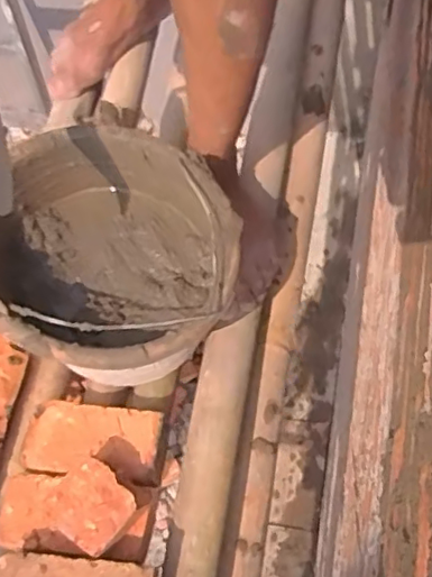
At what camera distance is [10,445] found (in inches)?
29.08

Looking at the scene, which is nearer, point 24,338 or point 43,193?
point 24,338

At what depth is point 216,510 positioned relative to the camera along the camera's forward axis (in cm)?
67.5

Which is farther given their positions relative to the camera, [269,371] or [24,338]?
[269,371]

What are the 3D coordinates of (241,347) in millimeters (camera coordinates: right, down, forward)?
(32, 71, 765)

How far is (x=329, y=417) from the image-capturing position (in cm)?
243.1

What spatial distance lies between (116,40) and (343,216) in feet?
6.233

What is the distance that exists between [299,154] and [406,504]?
54.3 centimetres

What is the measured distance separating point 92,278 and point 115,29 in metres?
0.397

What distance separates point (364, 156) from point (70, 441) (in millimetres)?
2323

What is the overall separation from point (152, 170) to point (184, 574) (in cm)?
42.8

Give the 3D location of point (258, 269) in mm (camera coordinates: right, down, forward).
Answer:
(53, -21, 778)

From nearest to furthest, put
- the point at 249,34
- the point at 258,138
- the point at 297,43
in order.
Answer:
the point at 249,34
the point at 258,138
the point at 297,43

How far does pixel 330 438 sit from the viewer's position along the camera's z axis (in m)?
2.390

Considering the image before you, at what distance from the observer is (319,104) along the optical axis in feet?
3.184

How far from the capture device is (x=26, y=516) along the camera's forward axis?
661 millimetres

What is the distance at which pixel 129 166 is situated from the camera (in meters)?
0.745

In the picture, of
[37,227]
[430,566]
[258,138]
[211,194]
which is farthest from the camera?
[258,138]

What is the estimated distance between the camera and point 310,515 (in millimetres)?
2261

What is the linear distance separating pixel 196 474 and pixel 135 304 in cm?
19.7

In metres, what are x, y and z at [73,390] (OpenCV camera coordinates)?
(-0.170, 0.125, 0.799)

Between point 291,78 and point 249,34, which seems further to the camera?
point 291,78

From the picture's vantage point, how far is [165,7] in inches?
37.08
